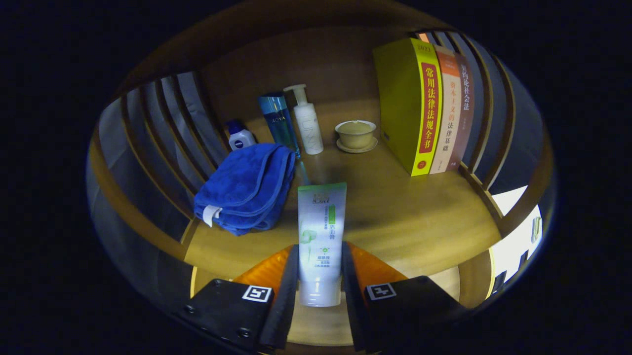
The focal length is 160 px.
Depth reading at the tall blue bottle seen at x=279, y=123? (Unit: cm) Answer: 31.9 centimetres.
For this image, determine the depth of the white pump bottle seen at x=307, y=125. (Unit: cm) Answer: 33.0 centimetres.
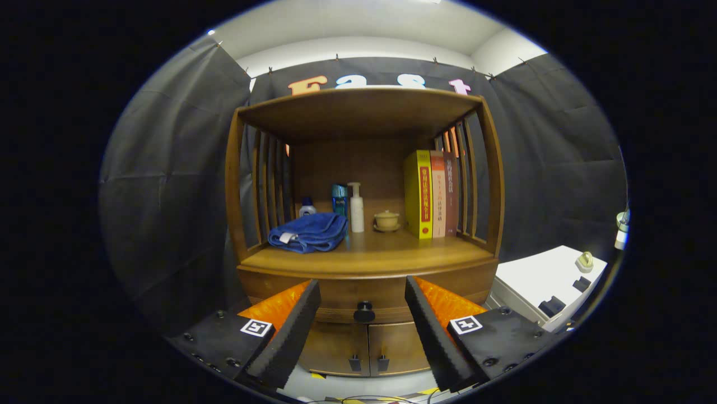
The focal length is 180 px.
Depth reading at the small lidded cup seen at x=386, y=219? (Unit: cm) Answer: 58.0 centimetres.
For this image, determine the depth of the spot at x=312, y=175. (Unit: cm) Answer: 67.9 centimetres.
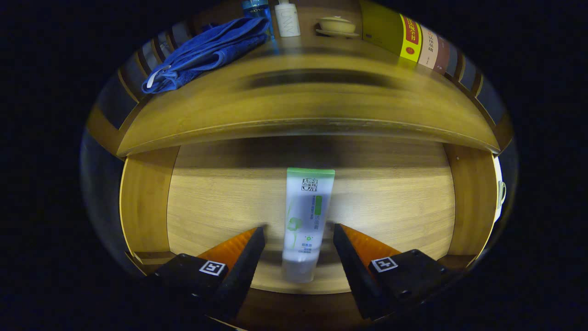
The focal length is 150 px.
Depth reading at the open drawer seen at x=390, y=207? (Unit: cm) Answer: 15.8 centimetres.
For this image, determine the depth of the countertop seen at x=303, y=106. (Unit: cm) Answer: 6.3 centimetres.
